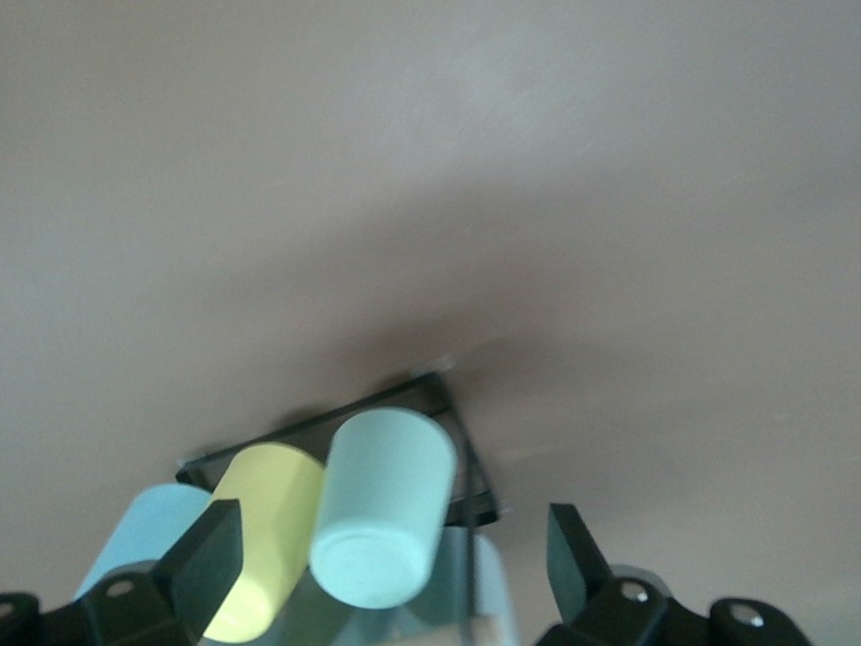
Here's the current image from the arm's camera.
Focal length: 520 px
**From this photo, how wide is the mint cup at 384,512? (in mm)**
approx. 64 millimeters

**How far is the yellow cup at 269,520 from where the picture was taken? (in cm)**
approx. 27.8 centimeters

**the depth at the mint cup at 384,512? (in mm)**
approx. 245 millimeters

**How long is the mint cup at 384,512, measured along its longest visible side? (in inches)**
approx. 4.1 inches

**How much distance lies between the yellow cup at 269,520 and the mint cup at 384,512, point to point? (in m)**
approx. 0.075 meters

